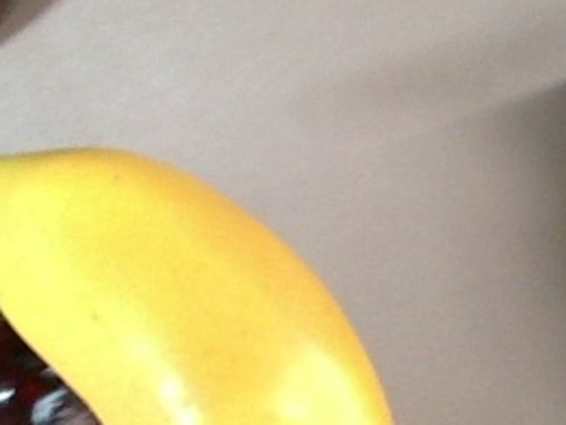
Query: Pixel [42, 168] vs pixel [484, 387]: is the first one farther from the camera? Write 1 for yes and 0 for no.
Result: 0
